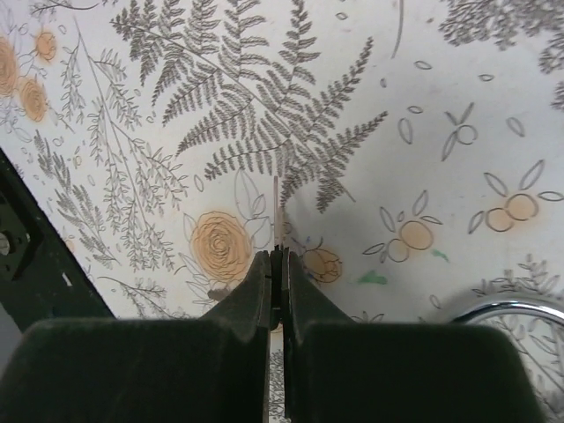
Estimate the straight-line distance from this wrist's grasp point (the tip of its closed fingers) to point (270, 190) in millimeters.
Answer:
34

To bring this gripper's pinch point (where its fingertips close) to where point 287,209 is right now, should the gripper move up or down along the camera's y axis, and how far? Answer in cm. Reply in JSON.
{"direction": "up", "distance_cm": 2.2}

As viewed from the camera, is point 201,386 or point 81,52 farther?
point 81,52

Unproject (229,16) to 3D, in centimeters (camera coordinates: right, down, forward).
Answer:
(-2.4, -9.0, 15.5)

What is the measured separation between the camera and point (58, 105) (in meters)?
0.22

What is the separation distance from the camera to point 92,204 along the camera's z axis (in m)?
0.23

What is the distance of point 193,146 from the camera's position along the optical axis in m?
0.18

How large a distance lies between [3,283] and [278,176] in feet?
1.00

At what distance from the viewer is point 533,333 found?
0.411ft

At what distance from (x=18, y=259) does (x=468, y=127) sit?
329 mm

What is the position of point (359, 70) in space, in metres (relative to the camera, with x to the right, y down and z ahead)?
(0.030, -0.057, 0.135)

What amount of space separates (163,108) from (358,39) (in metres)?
0.11

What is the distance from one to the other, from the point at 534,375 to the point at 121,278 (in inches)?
8.93

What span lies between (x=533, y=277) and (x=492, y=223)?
0.92 inches

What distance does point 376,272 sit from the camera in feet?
0.49

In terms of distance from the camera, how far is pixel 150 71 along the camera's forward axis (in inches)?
7.19

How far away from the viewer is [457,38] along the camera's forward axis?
0.12m

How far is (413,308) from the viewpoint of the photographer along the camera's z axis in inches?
5.67

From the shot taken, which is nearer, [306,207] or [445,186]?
[445,186]

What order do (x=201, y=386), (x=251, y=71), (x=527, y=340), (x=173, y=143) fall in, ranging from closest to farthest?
1. (x=201, y=386)
2. (x=527, y=340)
3. (x=251, y=71)
4. (x=173, y=143)

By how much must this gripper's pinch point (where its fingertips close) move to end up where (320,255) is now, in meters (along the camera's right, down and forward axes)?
(0.019, -0.001, 0.009)

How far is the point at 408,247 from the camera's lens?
14.0 centimetres

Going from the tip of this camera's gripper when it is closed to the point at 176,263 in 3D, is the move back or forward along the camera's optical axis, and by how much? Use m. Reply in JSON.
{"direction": "forward", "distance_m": 0.053}

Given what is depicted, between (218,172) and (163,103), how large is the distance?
4.9cm

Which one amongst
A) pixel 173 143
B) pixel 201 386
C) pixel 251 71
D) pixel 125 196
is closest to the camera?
pixel 201 386

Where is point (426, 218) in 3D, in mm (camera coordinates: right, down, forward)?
(56, 1, 134)

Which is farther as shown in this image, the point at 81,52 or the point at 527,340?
the point at 81,52
